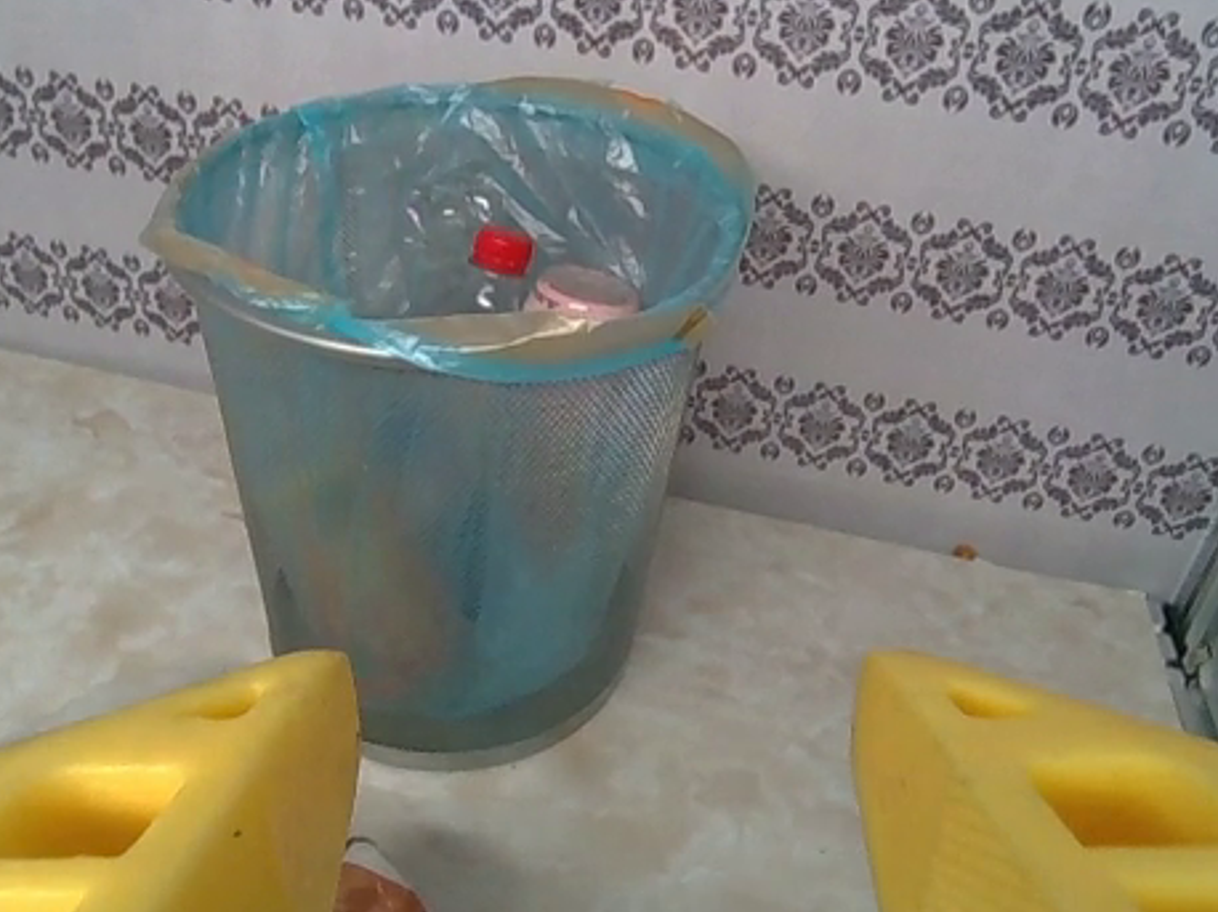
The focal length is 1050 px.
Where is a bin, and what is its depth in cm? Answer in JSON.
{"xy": [450, 479], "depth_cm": 42.5}
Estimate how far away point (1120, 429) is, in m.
0.666
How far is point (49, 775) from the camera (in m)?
0.069
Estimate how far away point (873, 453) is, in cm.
71.3
